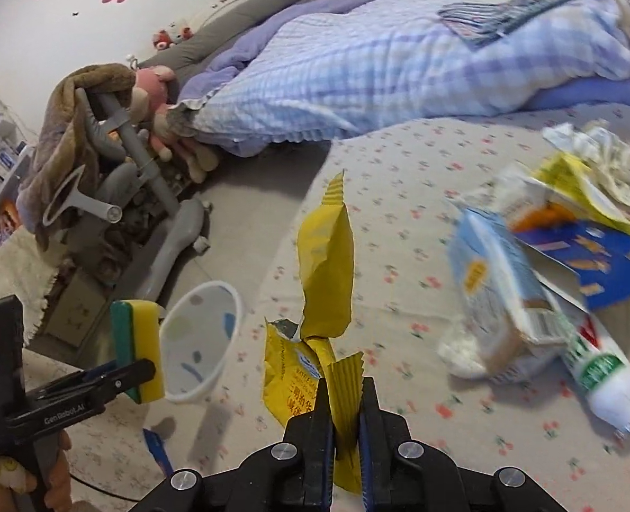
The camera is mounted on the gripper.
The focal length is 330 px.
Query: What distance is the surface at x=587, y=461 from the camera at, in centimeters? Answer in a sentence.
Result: The distance between the lens and the surface at x=587, y=461 is 11.5cm.
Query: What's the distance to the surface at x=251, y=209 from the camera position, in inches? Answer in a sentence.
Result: Looking through the camera, the surface at x=251, y=209 is about 49.2in away.
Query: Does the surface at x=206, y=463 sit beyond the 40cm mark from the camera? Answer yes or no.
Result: no
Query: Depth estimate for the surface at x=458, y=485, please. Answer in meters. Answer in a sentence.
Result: The z-distance from the camera to the surface at x=458, y=485 is 0.053m.
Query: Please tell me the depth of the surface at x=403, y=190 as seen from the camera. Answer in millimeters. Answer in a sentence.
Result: The z-distance from the camera to the surface at x=403, y=190 is 357mm.
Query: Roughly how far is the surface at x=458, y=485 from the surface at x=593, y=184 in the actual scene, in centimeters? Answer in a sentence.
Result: Taking depth into account, the surface at x=458, y=485 and the surface at x=593, y=184 are 23.1cm apart.
